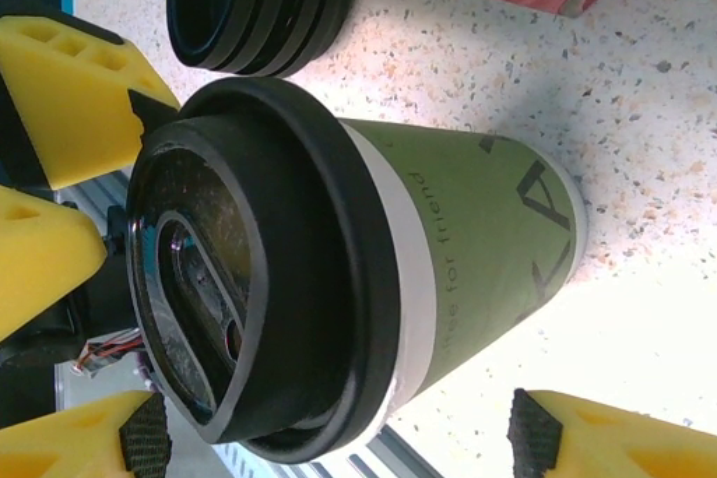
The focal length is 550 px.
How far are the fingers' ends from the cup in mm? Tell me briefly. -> Around 26 mm, I'd say.
